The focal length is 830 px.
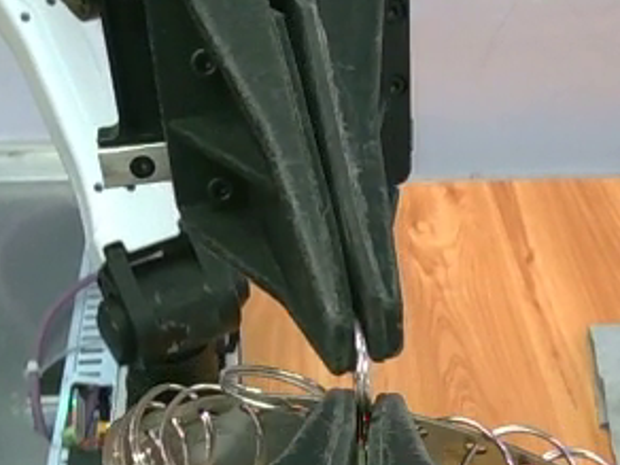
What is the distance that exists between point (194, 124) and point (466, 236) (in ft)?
1.93

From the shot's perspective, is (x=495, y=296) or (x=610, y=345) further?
(x=495, y=296)

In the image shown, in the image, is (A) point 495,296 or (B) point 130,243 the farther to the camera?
(A) point 495,296

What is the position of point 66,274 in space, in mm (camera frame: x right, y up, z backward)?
(-199, -37, -708)

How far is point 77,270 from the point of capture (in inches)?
27.96

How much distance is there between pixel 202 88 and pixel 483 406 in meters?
0.47

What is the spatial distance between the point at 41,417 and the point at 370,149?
0.51 m

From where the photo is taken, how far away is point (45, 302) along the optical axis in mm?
682

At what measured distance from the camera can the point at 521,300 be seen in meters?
0.69

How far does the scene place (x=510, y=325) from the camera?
0.67m

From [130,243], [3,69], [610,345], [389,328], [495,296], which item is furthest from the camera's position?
[3,69]

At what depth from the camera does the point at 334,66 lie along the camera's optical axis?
6.15 inches

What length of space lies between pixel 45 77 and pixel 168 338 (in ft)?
0.55

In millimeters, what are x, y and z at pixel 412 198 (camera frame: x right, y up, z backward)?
(99, 32, -789)

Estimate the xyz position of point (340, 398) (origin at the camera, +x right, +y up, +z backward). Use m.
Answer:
(0.005, -0.028, -0.137)

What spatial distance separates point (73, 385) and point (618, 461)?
0.40m

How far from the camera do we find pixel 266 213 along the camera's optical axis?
0.579 feet

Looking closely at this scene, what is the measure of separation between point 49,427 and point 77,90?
0.24 metres

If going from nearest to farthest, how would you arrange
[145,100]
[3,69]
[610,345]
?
[145,100] → [610,345] → [3,69]

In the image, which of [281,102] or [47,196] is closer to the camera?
[281,102]

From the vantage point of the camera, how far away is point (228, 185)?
19.6 centimetres

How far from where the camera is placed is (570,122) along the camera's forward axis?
0.85 m

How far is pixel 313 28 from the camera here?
15.7 cm
